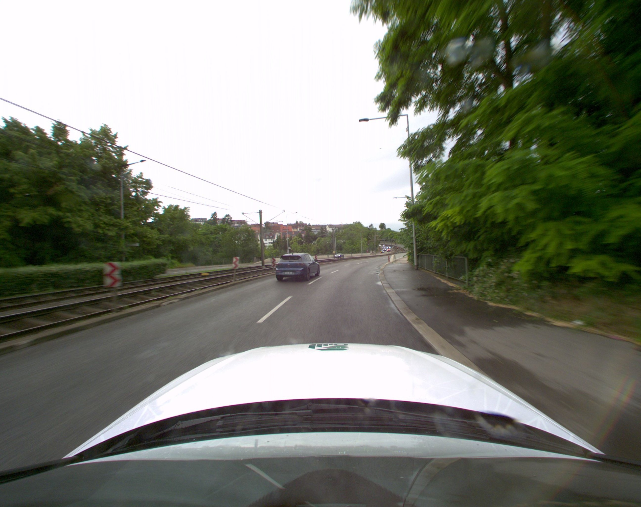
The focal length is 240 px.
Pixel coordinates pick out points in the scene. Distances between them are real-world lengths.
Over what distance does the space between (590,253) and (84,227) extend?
29.9 meters

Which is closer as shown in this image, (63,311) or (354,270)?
(63,311)

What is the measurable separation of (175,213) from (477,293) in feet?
135

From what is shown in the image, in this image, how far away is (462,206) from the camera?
5446 millimetres

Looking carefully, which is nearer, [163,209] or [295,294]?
[295,294]

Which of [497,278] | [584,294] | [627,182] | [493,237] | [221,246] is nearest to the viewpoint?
[627,182]

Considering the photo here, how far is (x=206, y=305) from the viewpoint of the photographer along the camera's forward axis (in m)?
7.09

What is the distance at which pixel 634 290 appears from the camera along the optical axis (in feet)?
12.8

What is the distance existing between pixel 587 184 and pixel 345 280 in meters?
9.33

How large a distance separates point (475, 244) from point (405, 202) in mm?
10292

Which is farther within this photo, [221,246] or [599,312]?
[221,246]

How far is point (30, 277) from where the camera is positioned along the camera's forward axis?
10.6 metres

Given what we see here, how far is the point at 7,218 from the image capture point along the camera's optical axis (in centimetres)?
1824

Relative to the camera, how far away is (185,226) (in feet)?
118

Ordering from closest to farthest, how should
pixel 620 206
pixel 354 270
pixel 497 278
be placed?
1. pixel 620 206
2. pixel 497 278
3. pixel 354 270

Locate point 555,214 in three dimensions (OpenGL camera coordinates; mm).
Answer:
(4335, 699, -4509)

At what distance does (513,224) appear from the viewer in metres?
5.13

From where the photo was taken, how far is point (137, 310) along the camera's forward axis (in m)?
6.16

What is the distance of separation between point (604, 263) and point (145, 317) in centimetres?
902

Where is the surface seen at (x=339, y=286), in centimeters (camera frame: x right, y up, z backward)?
(62, -146, -1046)

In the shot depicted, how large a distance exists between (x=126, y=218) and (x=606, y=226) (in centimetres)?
3381

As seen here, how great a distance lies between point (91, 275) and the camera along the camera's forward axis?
1286 cm

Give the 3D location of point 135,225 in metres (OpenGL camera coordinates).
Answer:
(-22.22, 3.11, -28.07)
